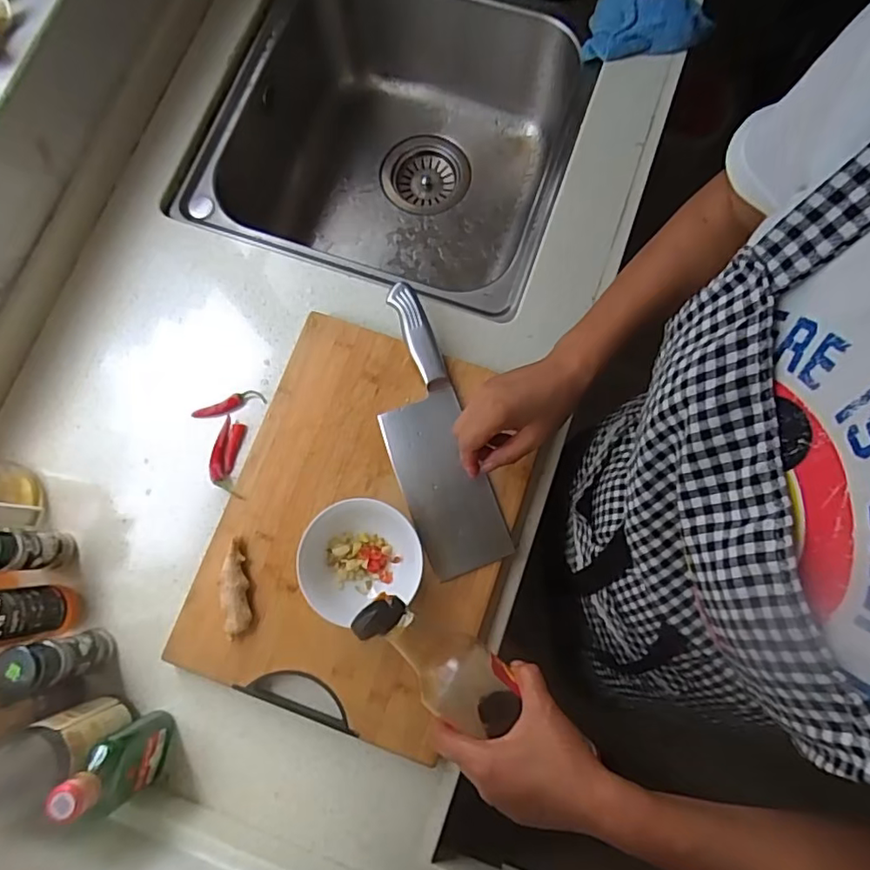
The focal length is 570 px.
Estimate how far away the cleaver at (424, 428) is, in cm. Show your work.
Edge pixels: (390, 290), (495, 563)
Actual size ≈ 29.8 cm
Apparent size = √((495 - 390)² + (563 - 290)²) = 292 px
Distance = focal length × actual size / apparent size = 570 × 29.8 / 292 = 58.2 cm
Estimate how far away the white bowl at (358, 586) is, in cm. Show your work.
Edge pixels: (348, 499), (348, 629)
Actual size ≈ 11.9 cm
Apparent size = 629 - 499 = 130 px
Distance = focal length × actual size / apparent size = 570 × 11.9 / 130 = 52.2 cm
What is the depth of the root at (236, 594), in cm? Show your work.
Edge pixels: (232, 538), (242, 634)
Actual size ≈ 9.0 cm
Apparent size = √((242 - 232)² + (634 - 538)²) = 97 px
Distance = focal length × actual size / apparent size = 570 × 9.0 / 97 = 52.9 cm
